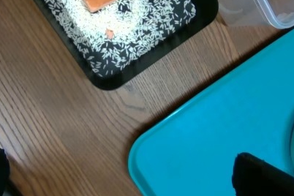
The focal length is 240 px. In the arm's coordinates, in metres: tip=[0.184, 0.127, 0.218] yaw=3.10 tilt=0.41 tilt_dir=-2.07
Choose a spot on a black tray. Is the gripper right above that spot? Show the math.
Black tray: pixel (102, 77)
Going straight down, the gripper lands at: (88, 86)
Gap right in the picture ≈ 0.018 m
Gap up in the picture ≈ 0.013 m
Picture right, in the arm's axes = (cos(yaw), sin(yaw)) = (cos(3.10), sin(3.10)) = (-0.999, 0.042)
Picture up, in the arm's axes = (-sin(yaw), cos(yaw)) = (-0.042, -0.999)
Move = gap right × picture right + gap up × picture up = 0.018 × (-0.999, 0.042) + 0.013 × (-0.042, -0.999) = (-0.019, -0.012) m
New position = tip + move = (0.184, 0.127) + (-0.019, -0.012) = (0.165, 0.115) m
Distance to move = √((-0.019)² + (-0.012)²) = 0.022 m
Lined up (within 0.02 m)? 0.022 ≥ 0.02, so no
